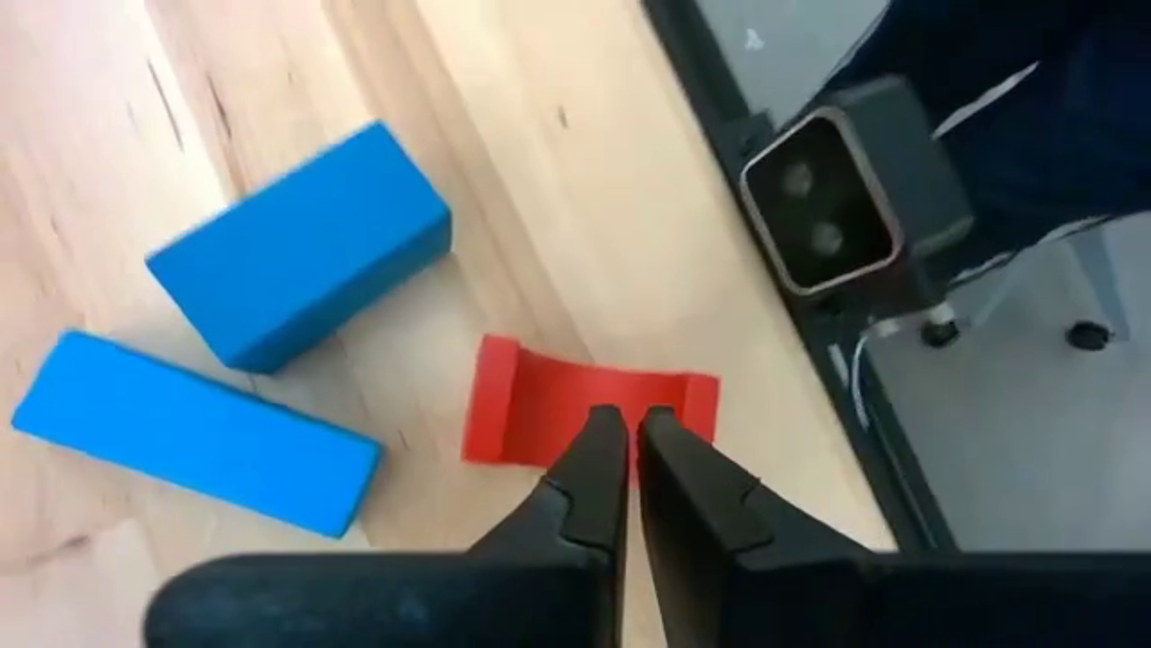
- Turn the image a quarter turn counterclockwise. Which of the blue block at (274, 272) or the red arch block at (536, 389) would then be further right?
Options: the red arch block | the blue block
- the red arch block
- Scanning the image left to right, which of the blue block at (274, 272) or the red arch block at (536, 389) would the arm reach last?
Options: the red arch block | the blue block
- the red arch block
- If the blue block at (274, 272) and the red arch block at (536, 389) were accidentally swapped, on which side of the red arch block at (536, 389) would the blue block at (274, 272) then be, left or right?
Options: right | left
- right
